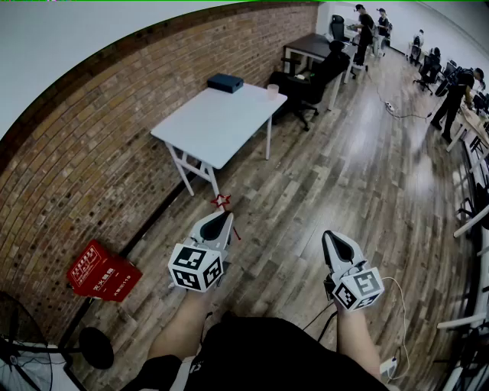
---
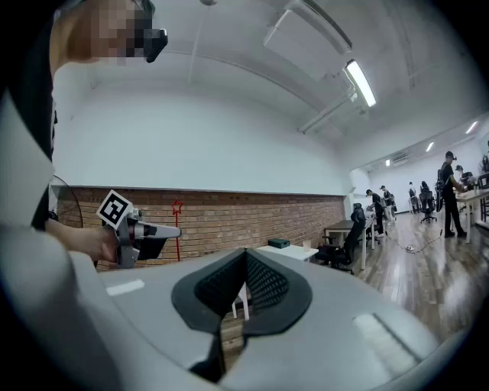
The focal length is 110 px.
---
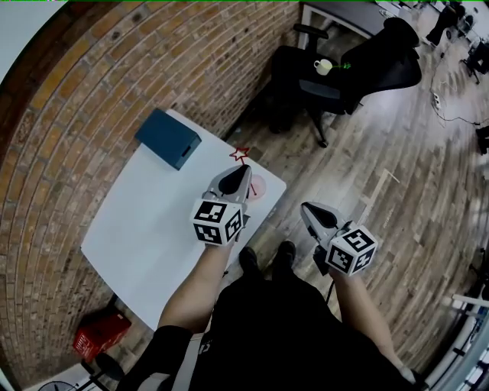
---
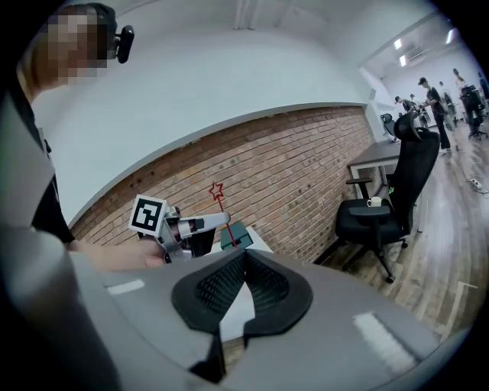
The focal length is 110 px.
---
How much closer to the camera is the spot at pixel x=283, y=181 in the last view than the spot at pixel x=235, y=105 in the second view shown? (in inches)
26.3 in.
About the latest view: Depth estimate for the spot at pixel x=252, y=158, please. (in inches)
31.0 in.
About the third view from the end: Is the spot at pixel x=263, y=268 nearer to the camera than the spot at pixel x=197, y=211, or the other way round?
The spot at pixel x=263, y=268.
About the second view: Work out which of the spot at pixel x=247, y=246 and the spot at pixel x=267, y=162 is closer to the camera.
The spot at pixel x=247, y=246.
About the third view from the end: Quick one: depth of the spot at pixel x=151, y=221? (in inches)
35.9 in.
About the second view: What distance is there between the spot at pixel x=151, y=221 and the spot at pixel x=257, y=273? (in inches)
50.0 in.
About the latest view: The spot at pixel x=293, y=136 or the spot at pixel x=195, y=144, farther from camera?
The spot at pixel x=293, y=136.
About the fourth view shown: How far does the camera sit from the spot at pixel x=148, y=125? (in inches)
20.0 in.
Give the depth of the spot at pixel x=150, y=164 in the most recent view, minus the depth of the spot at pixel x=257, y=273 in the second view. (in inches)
21.8 in.
